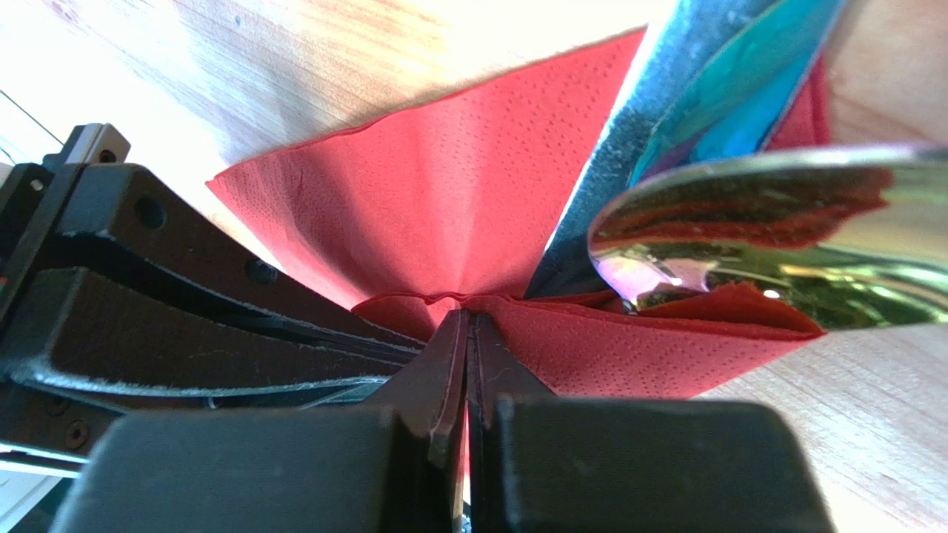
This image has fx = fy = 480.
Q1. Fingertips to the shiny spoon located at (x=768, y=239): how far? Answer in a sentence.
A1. The gap from the gripper tips to the shiny spoon located at (x=768, y=239) is around 0.091 m.

